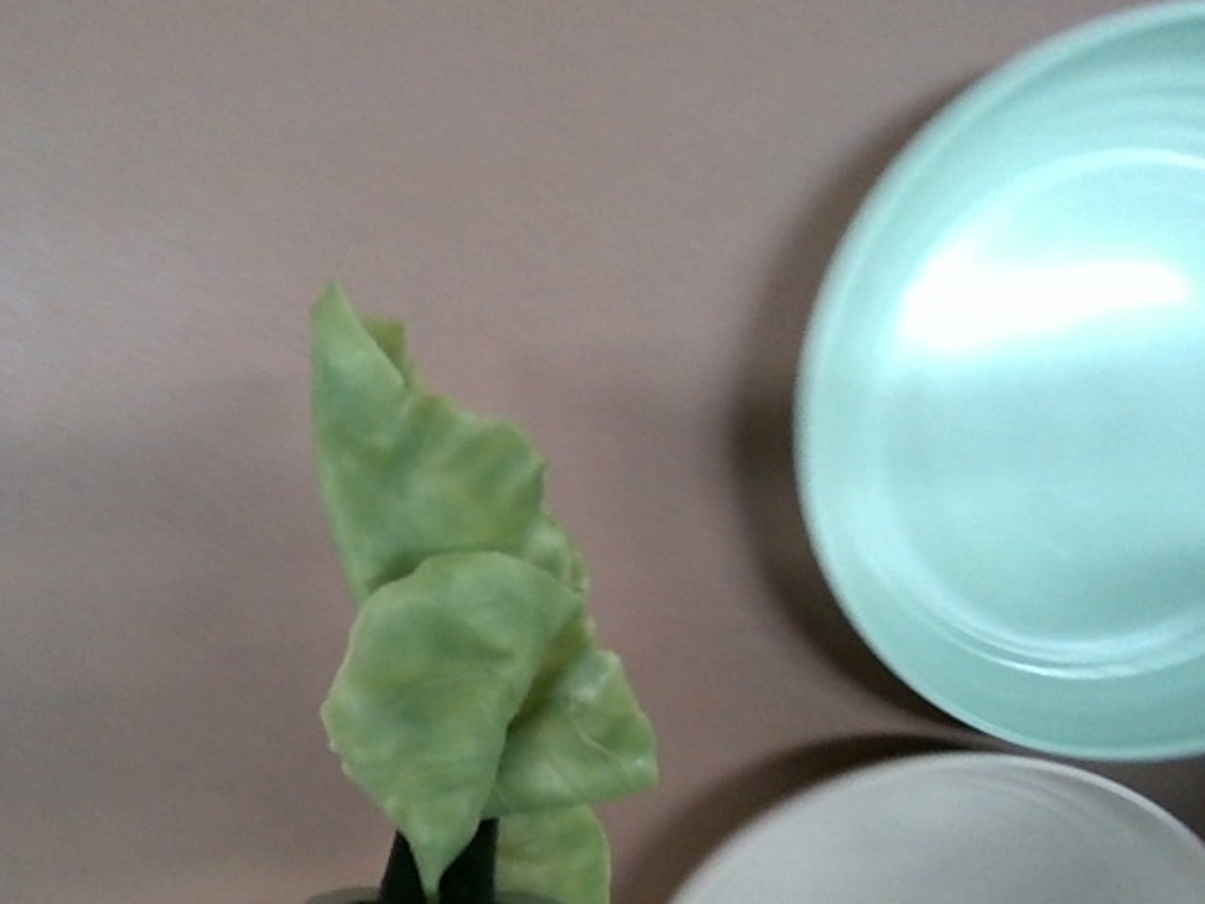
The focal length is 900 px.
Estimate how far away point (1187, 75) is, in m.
0.23
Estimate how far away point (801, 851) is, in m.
0.28
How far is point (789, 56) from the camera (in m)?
0.24
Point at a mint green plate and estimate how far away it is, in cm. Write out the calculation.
Pixel: (1018, 394)
Edges: (1017, 61), (1017, 743)
Span in the image = 743 - 61 = 682 px
True span ≈ 18.3 cm
Depth = focal length · true span / span in the image = 900 · 18.3 / 682 = 24.1 cm
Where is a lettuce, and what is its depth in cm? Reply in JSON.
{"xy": [479, 701], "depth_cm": 13.2}
